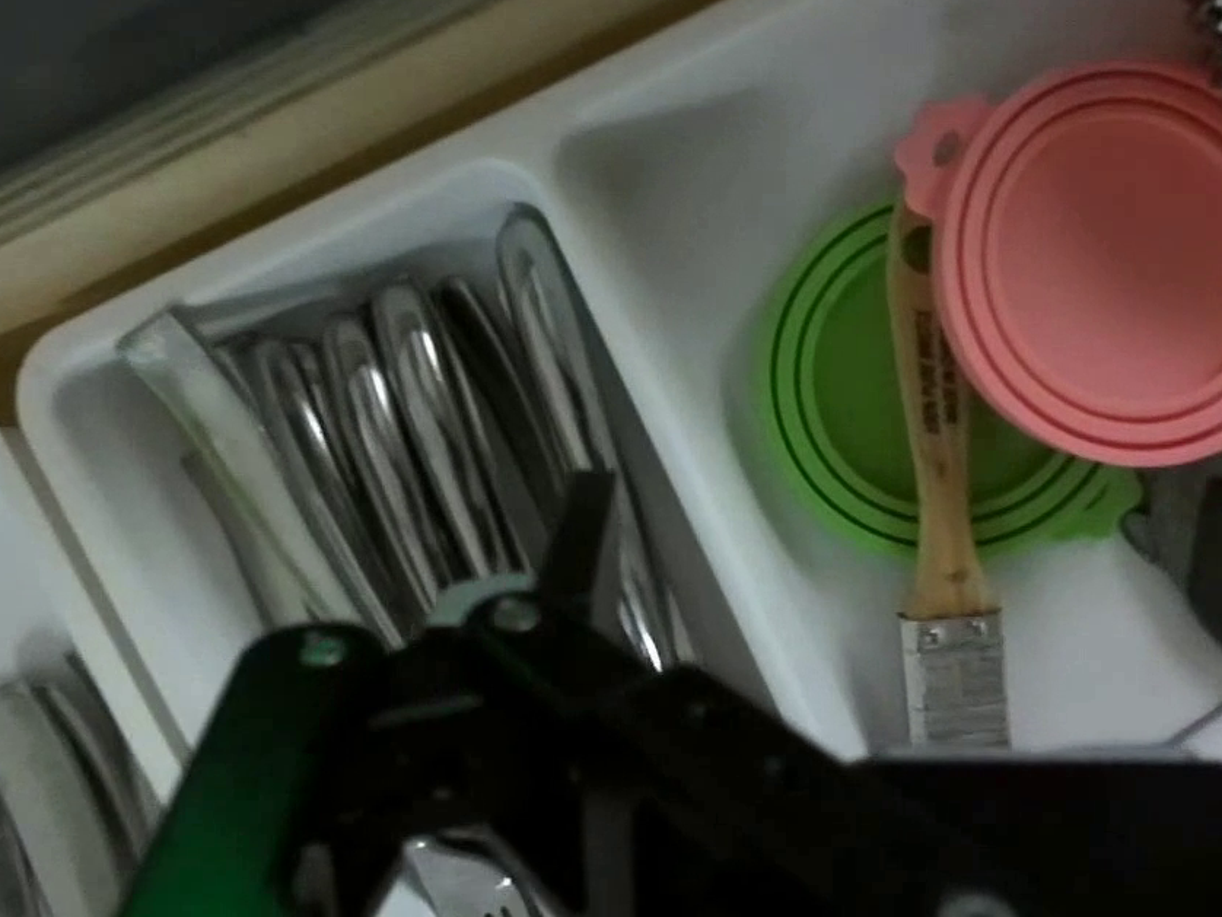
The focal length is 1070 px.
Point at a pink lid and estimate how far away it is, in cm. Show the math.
Position in the image: (1130, 261)
Opposite edges: (1120, 62), (1144, 467)
Apparent size = sqrt((1144 - 1120)^2 + (467 - 62)^2) = 406 px
Physical size: about 8.9 cm
Depth = focal length * physical size / apparent size = 1070 * 8.9 / 406 = 23.5 cm
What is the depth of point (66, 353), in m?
0.227
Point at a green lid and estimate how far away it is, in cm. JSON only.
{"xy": [846, 394], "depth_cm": 25.6}
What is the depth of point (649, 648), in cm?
25.6
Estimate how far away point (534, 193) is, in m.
0.223
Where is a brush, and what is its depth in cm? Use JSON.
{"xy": [941, 480], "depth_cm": 25.0}
